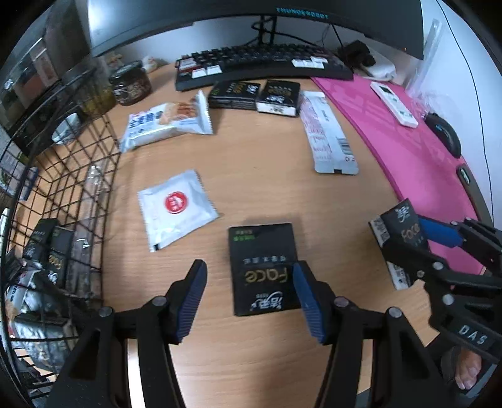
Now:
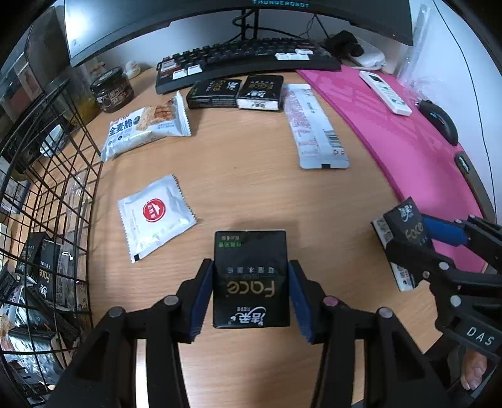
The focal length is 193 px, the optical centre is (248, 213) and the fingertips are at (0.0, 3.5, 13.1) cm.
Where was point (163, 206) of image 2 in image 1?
[185, 199]
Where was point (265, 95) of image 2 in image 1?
[284, 101]
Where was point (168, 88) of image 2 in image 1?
[188, 86]
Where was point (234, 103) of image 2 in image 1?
[253, 106]
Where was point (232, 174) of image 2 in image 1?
[252, 174]
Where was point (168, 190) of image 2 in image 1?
[190, 184]
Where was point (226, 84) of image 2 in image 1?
[246, 87]
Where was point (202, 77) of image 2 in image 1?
[222, 77]
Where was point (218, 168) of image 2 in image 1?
[238, 166]
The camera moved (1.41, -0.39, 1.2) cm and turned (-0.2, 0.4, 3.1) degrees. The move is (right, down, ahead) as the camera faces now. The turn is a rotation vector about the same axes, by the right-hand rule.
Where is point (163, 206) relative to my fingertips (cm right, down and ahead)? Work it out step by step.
Same point in image 1: (185, 199)
Lens distortion: too large to triangulate
Estimated depth ≈ 15.0 cm
Right of the camera ≈ -7.1 cm
Down from the camera ≈ -0.6 cm
Offset = (right, down, depth) − fingertips = (-7.1, -0.6, 15.0) − (0.0, 3.5, 13.1) = (-7.1, -4.1, 1.9) cm
Between the fingers? no
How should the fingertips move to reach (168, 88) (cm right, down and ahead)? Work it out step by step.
Same point in image 1: (188, 86)
Lens distortion: too large to triangulate
Estimated depth ≈ 22.5 cm
Right of the camera ≈ -12.0 cm
Down from the camera ≈ -18.6 cm
Offset = (right, down, depth) − fingertips = (-12.0, -18.6, 22.5) − (0.0, 3.5, 13.1) = (-12.0, -22.1, 9.4) cm
Between the fingers? no
